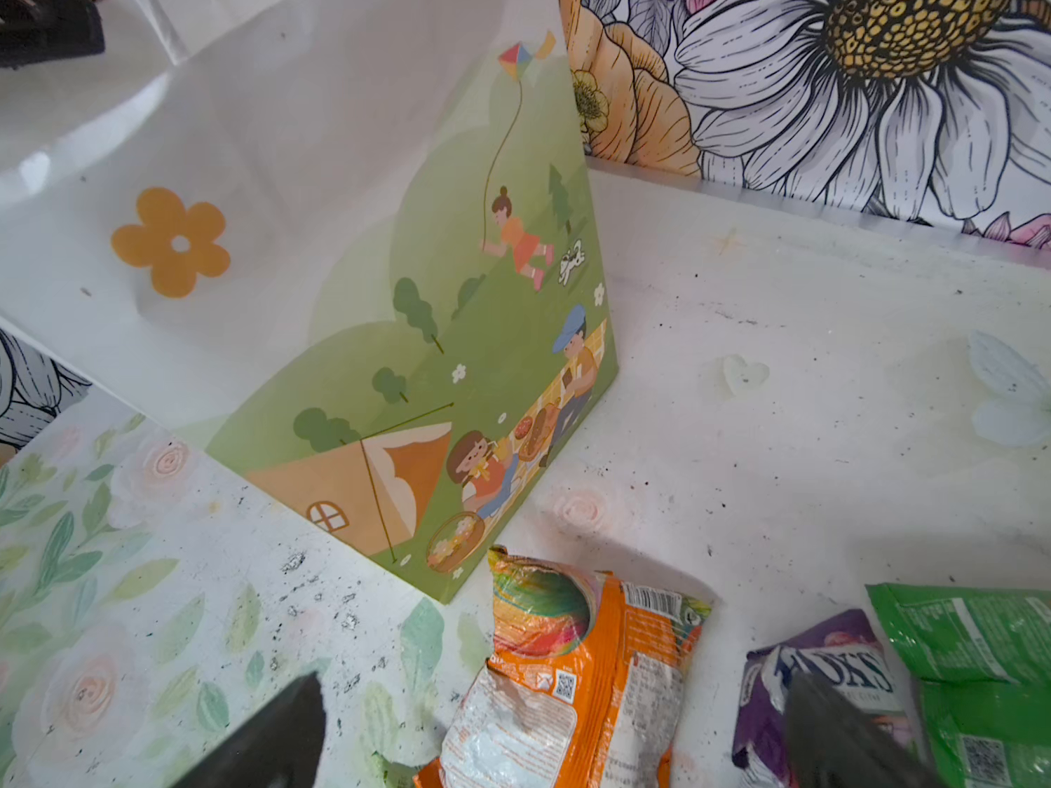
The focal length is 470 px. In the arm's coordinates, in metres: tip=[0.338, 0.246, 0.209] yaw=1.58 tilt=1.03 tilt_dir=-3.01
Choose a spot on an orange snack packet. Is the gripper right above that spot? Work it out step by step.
Orange snack packet: pixel (570, 707)
Spot straight below the gripper: (617, 723)
Error right in the image ≈ -0.022 m
Error up in the image ≈ 0.007 m
Image right, in the arm's axes = (cos(yaw), sin(yaw)) = (cos(1.58), sin(1.58)) = (-0.009, 1.000)
Image up, in the arm's axes = (-sin(yaw), cos(yaw)) = (-1.000, -0.009)
Move = error right × image right + error up × image up = -0.022 × (-0.009, 1.000) + 0.007 × (-1.000, -0.009) = (-0.007, -0.022) m
New position = tip + move = (0.338, 0.246) + (-0.007, -0.022) = (0.331, 0.224) m
Length of the move = √((-0.007)² + (-0.022)²) = 0.023 m
Lined up (within 0.02 m)? 0.023 ≥ 0.02, so no
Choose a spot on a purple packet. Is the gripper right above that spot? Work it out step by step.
Purple packet: pixel (836, 648)
Spot straight below the gripper: (617, 723)
Error right in the image ≈ 0.109 m
Error up in the image ≈ 0.029 m
Image right, in the arm's axes = (cos(yaw), sin(yaw)) = (cos(1.58), sin(1.58)) = (-0.009, 1.000)
Image up, in the arm's axes = (-sin(yaw), cos(yaw)) = (-1.000, -0.009)
Move = error right × image right + error up × image up = 0.109 × (-0.009, 1.000) + 0.029 × (-1.000, -0.009) = (-0.030, 0.109) m
New position = tip + move = (0.338, 0.246) + (-0.030, 0.109) = (0.308, 0.355) m
Length of the move = √((-0.030)² + 0.109²) = 0.113 m
Lined up (within 0.02 m)? 0.113 ≥ 0.02, so no
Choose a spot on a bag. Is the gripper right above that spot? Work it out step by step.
Bag: pixel (270, 212)
Spot straight below the gripper: (617, 723)
Error right in the image ≈ -0.073 m
Error up in the image ≈ 0.117 m
Image right, in the arm's axes = (cos(yaw), sin(yaw)) = (cos(1.58), sin(1.58)) = (-0.009, 1.000)
Image up, in the arm's axes = (-sin(yaw), cos(yaw)) = (-1.000, -0.009)
Move = error right × image right + error up × image up = -0.073 × (-0.009, 1.000) + 0.117 × (-1.000, -0.009) = (-0.116, -0.074) m
New position = tip + move = (0.338, 0.246) + (-0.116, -0.074) = (0.222, 0.172) m
Length of the move = √((-0.116)² + (-0.074)²) = 0.138 m
Lined up (within 0.02 m)? 0.138 ≥ 0.02, so no
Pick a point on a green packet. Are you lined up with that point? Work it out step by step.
Green packet: pixel (1009, 630)
Spot straight below the gripper: (617, 723)
Error right in the image ≈ 0.172 m
Error up in the image ≈ 0.029 m
Image right, in the arm's axes = (cos(yaw), sin(yaw)) = (cos(1.58), sin(1.58)) = (-0.009, 1.000)
Image up, in the arm's axes = (-sin(yaw), cos(yaw)) = (-1.000, -0.009)
Move = error right × image right + error up × image up = 0.172 × (-0.009, 1.000) + 0.029 × (-1.000, -0.009) = (-0.031, 0.172) m
New position = tip + move = (0.338, 0.246) + (-0.031, 0.172) = (0.307, 0.418) m
Length of the move = √((-0.031)² + 0.172²) = 0.175 m
Lined up (within 0.02 m)? 0.175 ≥ 0.02, so no
